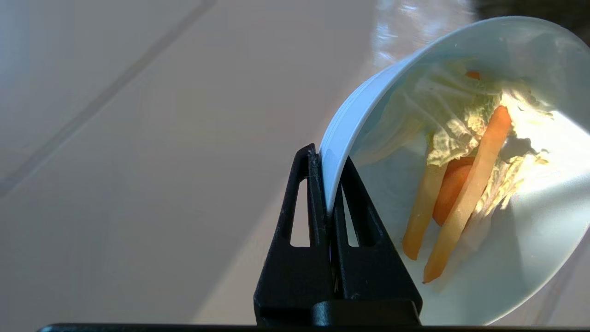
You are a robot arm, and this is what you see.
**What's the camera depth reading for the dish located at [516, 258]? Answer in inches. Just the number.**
6.7

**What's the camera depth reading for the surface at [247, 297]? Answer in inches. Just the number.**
10.8

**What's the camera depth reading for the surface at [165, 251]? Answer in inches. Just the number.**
11.0

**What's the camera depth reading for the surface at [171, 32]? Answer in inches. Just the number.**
13.4

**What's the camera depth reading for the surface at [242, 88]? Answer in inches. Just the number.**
12.9

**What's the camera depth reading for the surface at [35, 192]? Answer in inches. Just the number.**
11.2

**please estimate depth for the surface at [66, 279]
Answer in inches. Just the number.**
10.4

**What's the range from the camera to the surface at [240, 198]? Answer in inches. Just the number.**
11.7

